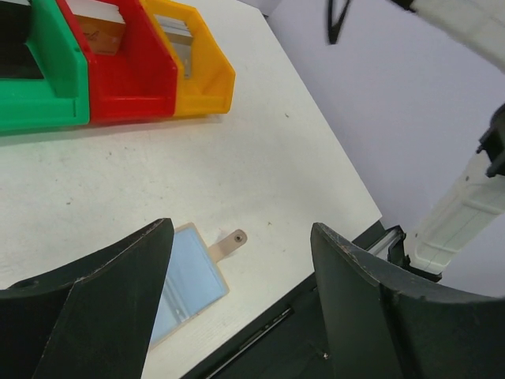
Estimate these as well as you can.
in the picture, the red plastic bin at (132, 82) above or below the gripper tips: above
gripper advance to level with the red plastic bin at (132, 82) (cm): 32.5
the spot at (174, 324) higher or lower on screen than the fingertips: lower
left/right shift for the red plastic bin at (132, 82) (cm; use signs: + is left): 17.3
